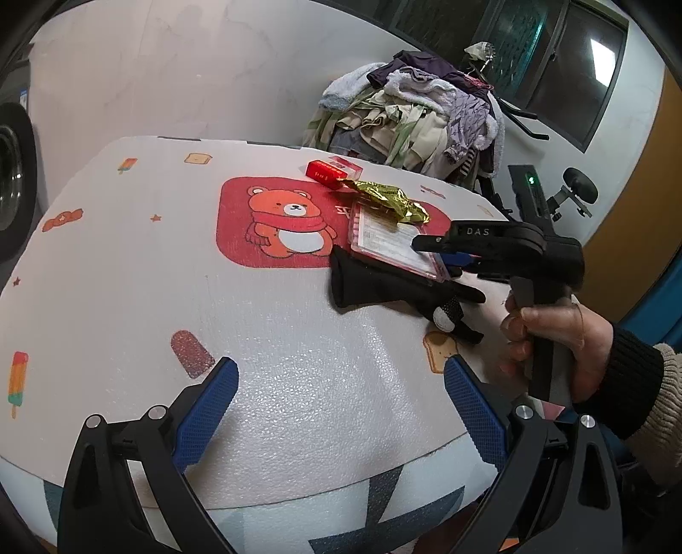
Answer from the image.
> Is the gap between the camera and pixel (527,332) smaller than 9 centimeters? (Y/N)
N
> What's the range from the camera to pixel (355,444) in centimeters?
14.4 centimeters
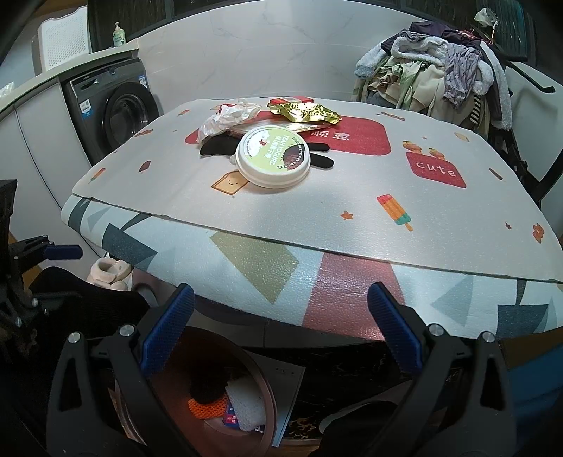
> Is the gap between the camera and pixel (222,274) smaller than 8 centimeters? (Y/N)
N
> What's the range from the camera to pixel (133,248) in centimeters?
20.1 centimeters
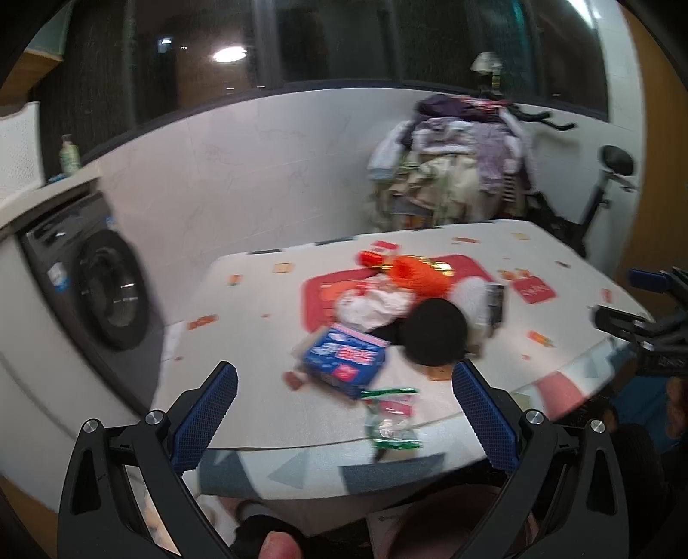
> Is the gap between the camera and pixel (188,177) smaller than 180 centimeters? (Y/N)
Y
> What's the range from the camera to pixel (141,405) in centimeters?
73.5 centimeters
